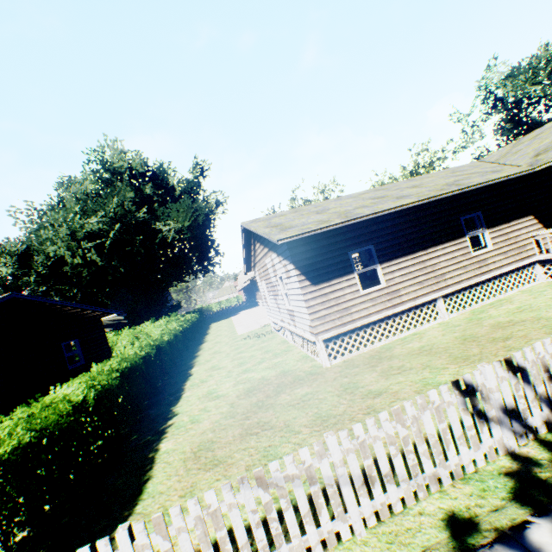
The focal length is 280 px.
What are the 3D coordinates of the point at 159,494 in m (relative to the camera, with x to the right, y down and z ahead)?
(-2.32, 4.34, 5.48)

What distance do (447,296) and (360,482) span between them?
9254 millimetres

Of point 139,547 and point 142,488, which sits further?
point 142,488

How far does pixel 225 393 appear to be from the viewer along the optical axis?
9953 millimetres

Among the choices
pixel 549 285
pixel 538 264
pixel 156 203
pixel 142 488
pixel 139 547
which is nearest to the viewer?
pixel 139 547

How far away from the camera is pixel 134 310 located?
40.9m

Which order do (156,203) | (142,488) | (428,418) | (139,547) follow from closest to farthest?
(139,547), (428,418), (142,488), (156,203)

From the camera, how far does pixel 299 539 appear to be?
329 cm

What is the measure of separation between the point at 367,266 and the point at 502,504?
18504mm

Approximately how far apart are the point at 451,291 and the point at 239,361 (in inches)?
390

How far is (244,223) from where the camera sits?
13.7 meters

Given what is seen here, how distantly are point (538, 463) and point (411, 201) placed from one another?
7.45 m

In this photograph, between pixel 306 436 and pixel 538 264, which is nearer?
pixel 306 436

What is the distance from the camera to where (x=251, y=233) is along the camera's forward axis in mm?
15539

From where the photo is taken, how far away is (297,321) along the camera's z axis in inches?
441

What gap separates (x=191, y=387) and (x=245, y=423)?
18.5 feet

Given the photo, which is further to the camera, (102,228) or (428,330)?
(102,228)

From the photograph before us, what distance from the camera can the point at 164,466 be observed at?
254 inches

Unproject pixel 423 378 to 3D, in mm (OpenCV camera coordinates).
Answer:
(3611, 2510, 6777)

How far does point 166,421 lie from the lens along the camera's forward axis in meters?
9.12

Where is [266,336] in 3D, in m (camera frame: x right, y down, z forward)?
(-0.59, 3.98, 18.06)

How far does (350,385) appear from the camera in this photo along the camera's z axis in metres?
7.61

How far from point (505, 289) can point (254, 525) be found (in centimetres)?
1376
